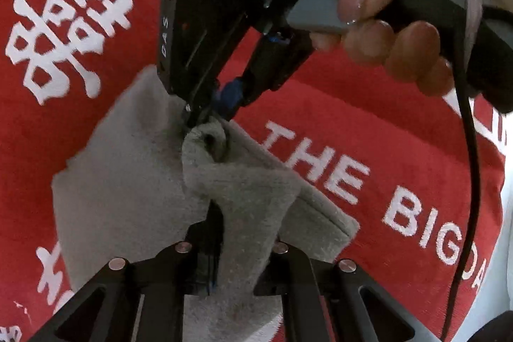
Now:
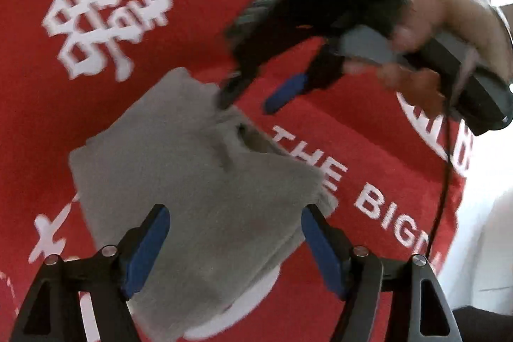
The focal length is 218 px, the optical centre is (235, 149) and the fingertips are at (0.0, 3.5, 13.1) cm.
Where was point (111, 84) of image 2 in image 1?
[82, 101]
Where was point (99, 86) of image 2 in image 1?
[69, 106]
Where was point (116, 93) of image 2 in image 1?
[88, 109]
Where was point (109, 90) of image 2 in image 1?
[80, 107]
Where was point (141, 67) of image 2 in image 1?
[109, 77]
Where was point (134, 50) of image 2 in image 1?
[99, 60]
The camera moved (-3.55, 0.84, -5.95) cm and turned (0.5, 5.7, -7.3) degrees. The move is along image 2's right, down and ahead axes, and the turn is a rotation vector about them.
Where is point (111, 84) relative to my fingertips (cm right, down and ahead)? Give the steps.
In image 1: (82, 101)
Lens distortion: too large to triangulate
Estimated depth ≈ 27.2 cm
Right of the camera ≈ -18.0 cm
Down from the camera ≈ -9.5 cm
From the fingertips = (right, down, depth) - fingertips = (-18.0, -9.5, 27.2) - (0.0, 3.5, 13.1) = (-18.0, -13.0, 14.1) cm
Would closing now pinch that exact spot? no
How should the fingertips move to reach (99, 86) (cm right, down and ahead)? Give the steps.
In image 1: (69, 106)
Lens distortion: too large to triangulate
Estimated depth ≈ 26.0 cm
Right of the camera ≈ -19.5 cm
Down from the camera ≈ -8.9 cm
From the fingertips = (right, down, depth) - fingertips = (-19.5, -8.9, 26.0) - (0.0, 3.5, 13.1) = (-19.5, -12.4, 12.9) cm
Would closing now pinch that exact spot? no
